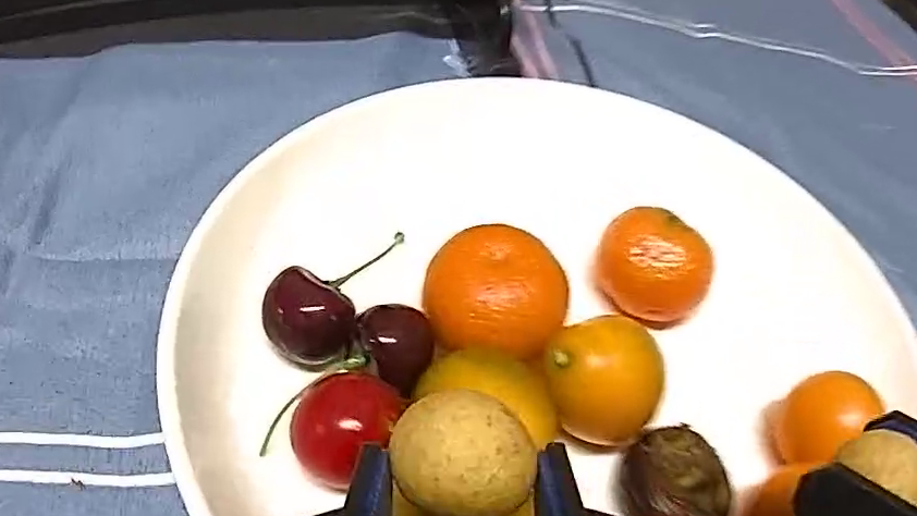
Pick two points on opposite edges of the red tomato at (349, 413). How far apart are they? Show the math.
True size ≈ 3.0 cm
Edge pixels: (301, 465), (381, 380)
Apparent size = √((381 - 301)² + (465 - 380)²) = 117 px
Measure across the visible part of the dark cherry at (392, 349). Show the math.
True size ≈ 1.9 cm
Edge pixels: (370, 362), (430, 330)
Apparent size = √((430 - 370)² + (362 - 330)²) = 68 px
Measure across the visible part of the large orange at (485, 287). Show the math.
True size ≈ 4.2 cm
Edge pixels: (425, 277), (566, 301)
Apparent size = √((566 - 425)² + (301 - 277)²) = 143 px
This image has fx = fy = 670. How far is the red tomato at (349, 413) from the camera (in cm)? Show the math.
Depth = focal length · true size / apparent size = 670 · 3.0 / 117 = 17.2 cm
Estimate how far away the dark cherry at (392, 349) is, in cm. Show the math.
Depth = focal length · true size / apparent size = 670 · 1.9 / 68 = 18.7 cm
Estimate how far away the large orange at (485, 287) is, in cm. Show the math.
Depth = focal length · true size / apparent size = 670 · 4.2 / 143 = 19.7 cm
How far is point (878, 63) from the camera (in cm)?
44.5
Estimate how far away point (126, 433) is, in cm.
18.6
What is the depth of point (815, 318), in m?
0.238
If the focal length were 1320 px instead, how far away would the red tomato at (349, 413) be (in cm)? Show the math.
Depth = focal length · true size / apparent size = 1320 · 3.0 / 117 = 33.8 cm
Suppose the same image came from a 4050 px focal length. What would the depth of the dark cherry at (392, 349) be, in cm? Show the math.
Depth = focal length · true size / apparent size = 4050 · 1.9 / 68 = 113.2 cm
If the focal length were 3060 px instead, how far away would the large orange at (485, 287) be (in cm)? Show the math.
Depth = focal length · true size / apparent size = 3060 · 4.2 / 143 = 89.9 cm
